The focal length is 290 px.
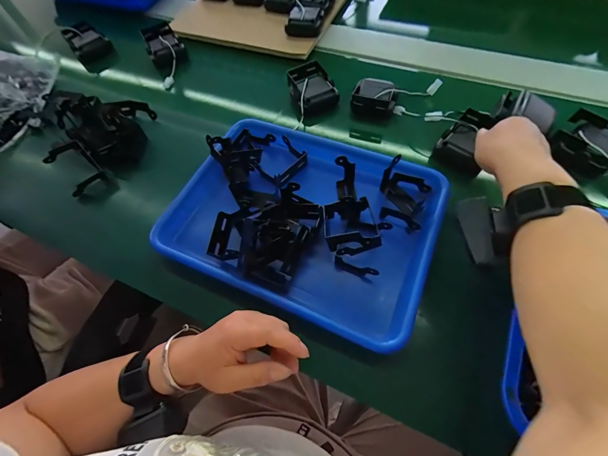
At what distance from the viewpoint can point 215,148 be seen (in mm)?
431

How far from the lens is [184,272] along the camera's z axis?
1.203 feet

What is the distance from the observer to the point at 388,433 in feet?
1.52

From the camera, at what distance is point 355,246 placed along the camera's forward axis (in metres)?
0.34

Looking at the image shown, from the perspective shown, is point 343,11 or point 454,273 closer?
point 454,273

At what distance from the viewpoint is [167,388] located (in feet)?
0.99

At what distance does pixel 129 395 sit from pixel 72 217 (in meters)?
0.39

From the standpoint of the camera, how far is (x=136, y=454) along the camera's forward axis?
23.9 centimetres

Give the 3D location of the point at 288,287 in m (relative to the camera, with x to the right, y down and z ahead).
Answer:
(-0.018, 0.071, 0.352)

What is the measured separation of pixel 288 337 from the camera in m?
0.27

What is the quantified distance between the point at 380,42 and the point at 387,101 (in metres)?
0.27

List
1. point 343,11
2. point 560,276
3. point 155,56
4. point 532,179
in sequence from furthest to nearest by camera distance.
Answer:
point 343,11, point 155,56, point 532,179, point 560,276

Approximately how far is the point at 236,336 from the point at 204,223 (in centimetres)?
20.5

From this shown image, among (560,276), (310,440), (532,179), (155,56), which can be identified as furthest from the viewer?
(155,56)

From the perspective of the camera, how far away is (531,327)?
0.23 m

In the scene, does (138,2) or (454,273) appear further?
(138,2)

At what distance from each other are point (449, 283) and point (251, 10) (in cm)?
71.5

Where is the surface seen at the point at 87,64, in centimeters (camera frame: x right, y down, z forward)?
(-52.2, -39.4, 71.5)

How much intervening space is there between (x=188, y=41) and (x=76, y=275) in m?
0.56

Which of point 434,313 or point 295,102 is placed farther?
point 295,102

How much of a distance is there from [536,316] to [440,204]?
0.17 metres

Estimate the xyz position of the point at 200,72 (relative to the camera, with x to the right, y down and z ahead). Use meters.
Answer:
(-0.222, -0.334, 0.634)

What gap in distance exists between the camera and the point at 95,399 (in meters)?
0.31
